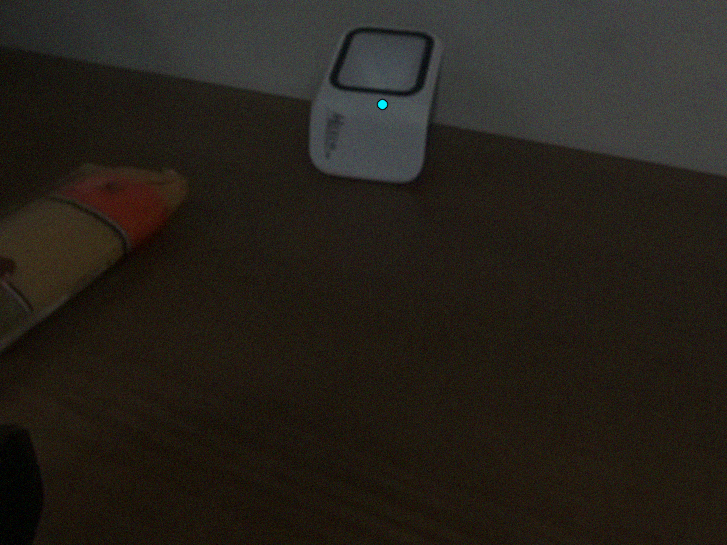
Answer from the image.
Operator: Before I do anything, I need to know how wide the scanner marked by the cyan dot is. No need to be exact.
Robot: 9 cm
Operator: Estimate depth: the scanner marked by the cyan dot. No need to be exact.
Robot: 53 cm
